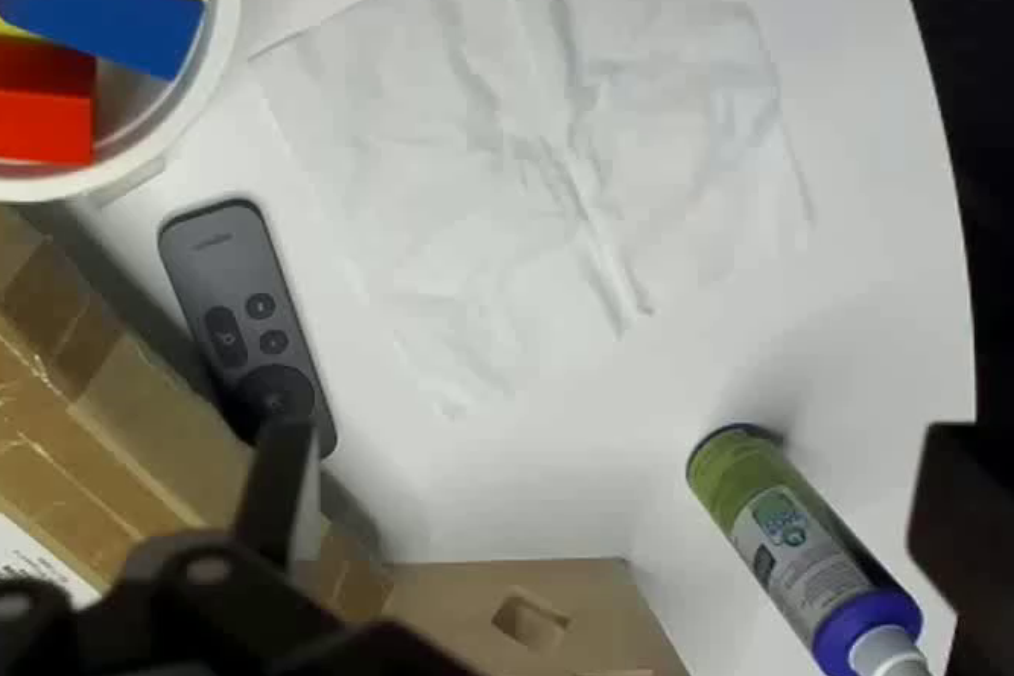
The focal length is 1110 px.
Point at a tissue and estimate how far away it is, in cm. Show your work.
Position in the image: (545, 119)
Edge pixels: (335, 258), (761, 32)
Size in the image = sqrt((761 - 335)^2 + (258 - 32)^2) = 482 px
Physical size: about 21.2 cm
Depth = focal length * physical size / size in the image = 1110 * 21.2 / 482 = 48.8 cm
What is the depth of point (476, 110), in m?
0.479
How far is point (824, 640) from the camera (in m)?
0.477
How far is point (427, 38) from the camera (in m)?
0.460
